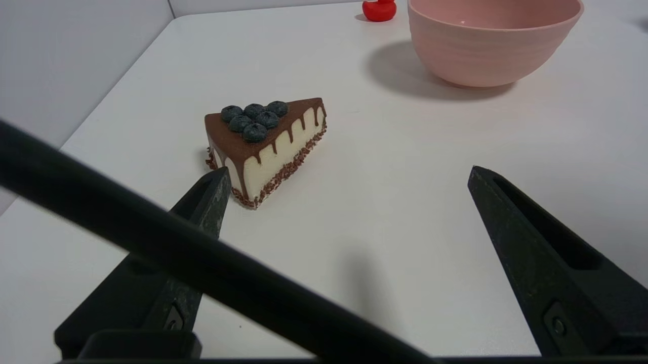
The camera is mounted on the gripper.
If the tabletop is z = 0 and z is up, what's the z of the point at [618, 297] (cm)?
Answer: Roughly 10.5 cm.
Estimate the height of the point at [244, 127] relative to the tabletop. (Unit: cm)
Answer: Roughly 4.8 cm.
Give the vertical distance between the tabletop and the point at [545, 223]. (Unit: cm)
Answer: Roughly 10.0 cm.
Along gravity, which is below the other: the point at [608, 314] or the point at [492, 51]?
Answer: The point at [492, 51].
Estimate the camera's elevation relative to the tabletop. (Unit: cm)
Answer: Roughly 17.5 cm.
